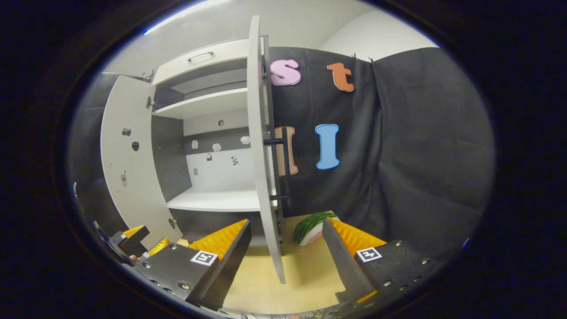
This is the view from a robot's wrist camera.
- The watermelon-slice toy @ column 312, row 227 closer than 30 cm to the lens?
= no
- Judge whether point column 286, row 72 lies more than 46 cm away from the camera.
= yes
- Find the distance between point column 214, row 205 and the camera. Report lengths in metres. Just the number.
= 0.445
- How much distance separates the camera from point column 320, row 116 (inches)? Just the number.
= 29.1
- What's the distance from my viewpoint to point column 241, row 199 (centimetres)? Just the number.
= 50.4
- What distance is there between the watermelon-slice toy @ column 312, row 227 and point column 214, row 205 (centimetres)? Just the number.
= 46.6
